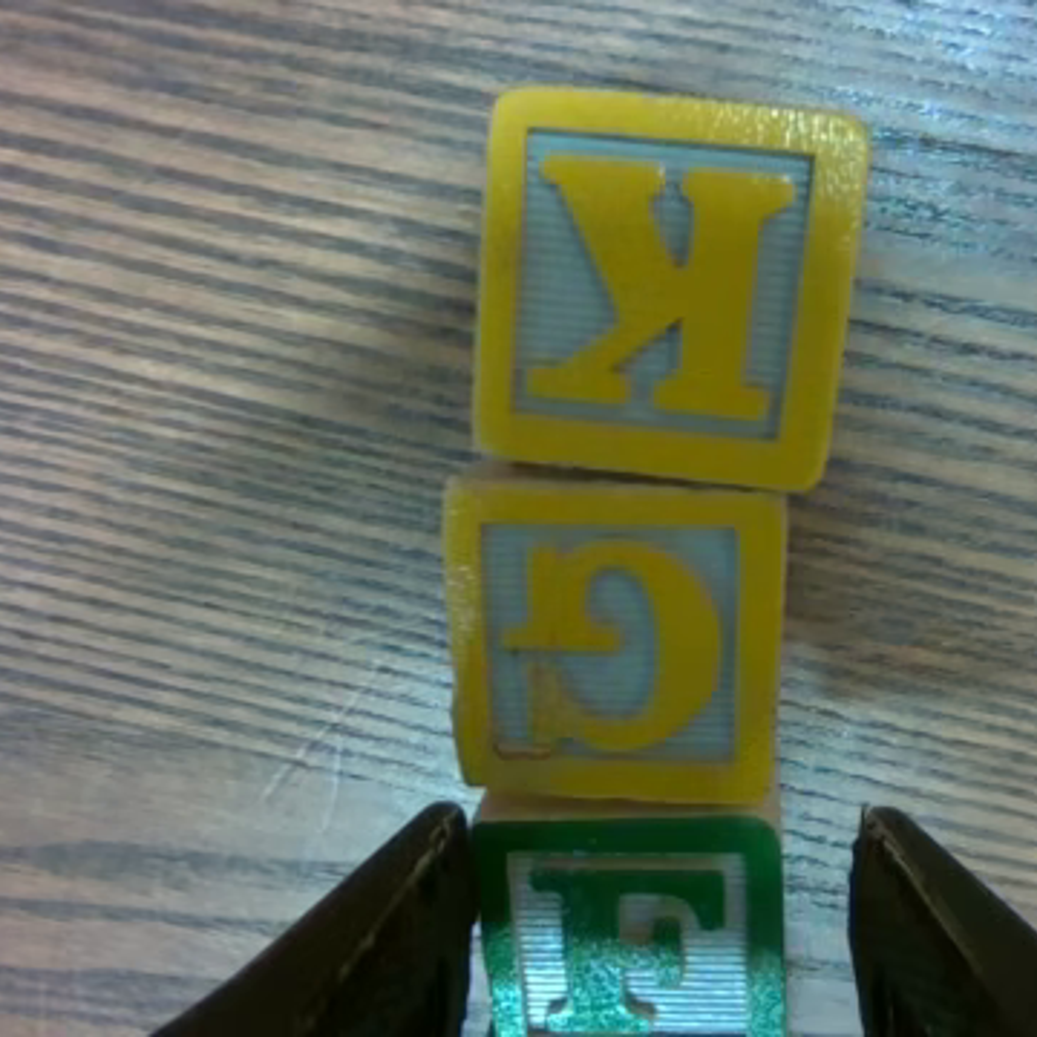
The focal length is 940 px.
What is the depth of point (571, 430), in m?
0.08
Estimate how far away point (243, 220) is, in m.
0.11
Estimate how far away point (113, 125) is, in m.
0.10
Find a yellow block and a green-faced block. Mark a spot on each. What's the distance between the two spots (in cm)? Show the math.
Yellow block: at (612, 574), depth ≈ 8.1 cm
Green-faced block: at (629, 903), depth ≈ 8.7 cm
Offset in the image plane ≈ 3.1 cm
Depth offset = 8.7 − 8.1 = 0.6 cm
Distance = √(offset in the image plane² + depth offset²) = √(3.1² + 0.6²) = 3.2 cm
